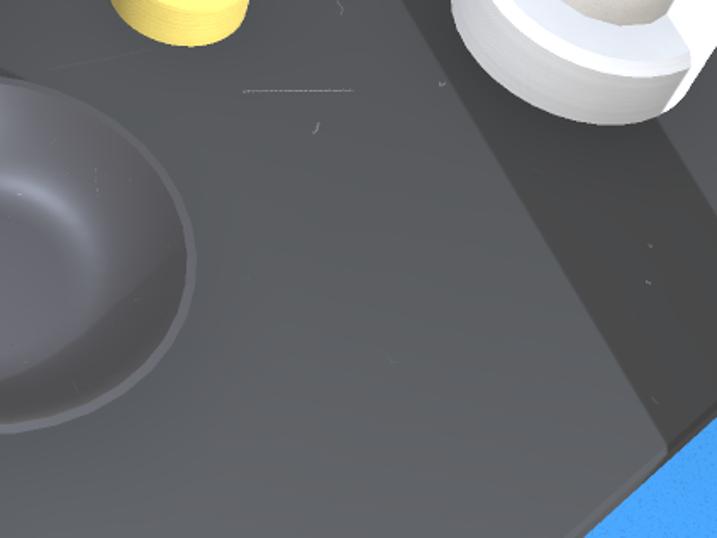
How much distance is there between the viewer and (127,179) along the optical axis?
20.38 inches

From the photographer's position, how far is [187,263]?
1.627ft

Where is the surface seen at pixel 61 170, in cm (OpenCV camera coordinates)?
(-9.6, -3.2, 52.2)

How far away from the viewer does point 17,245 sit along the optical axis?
0.51m

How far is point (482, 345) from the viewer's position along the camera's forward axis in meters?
0.54

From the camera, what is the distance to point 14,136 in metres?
0.52

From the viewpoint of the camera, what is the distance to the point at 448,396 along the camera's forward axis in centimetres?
52.4

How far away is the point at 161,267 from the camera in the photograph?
503mm

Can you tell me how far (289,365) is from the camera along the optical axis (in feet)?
1.69
